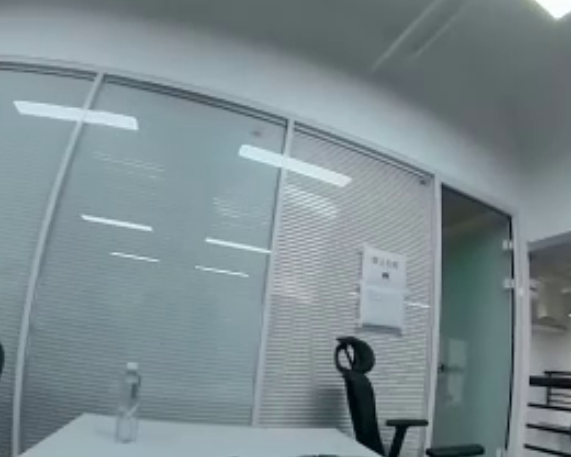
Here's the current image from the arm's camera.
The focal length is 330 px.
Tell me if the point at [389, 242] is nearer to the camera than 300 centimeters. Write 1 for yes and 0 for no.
1
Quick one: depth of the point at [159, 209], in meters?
1.568 meters
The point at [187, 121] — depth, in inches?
69.3 inches
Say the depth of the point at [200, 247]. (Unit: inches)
62.0 inches
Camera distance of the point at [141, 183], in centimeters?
158.0 centimeters
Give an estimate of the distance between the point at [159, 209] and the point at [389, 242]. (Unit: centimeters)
129.7 centimeters
